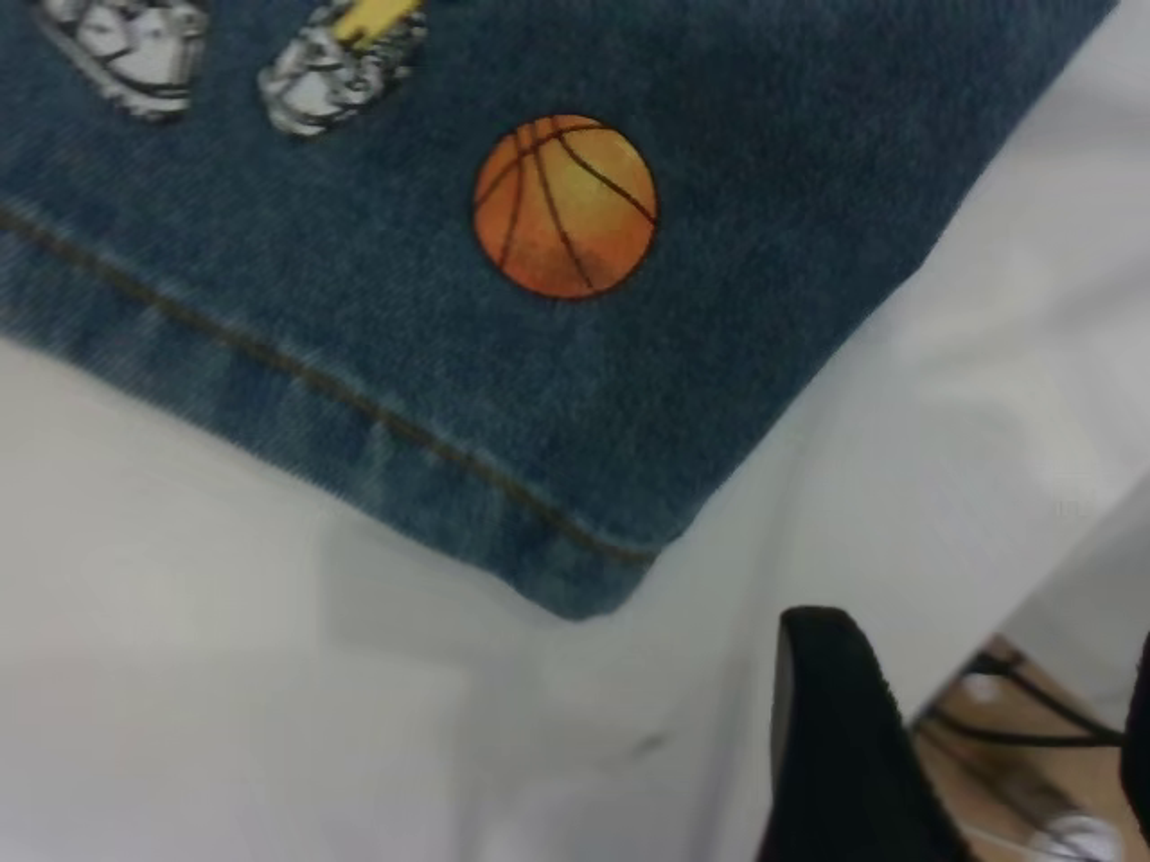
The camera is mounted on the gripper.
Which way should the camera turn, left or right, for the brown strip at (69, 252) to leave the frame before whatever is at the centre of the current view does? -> right
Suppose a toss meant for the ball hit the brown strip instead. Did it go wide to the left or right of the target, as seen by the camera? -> left
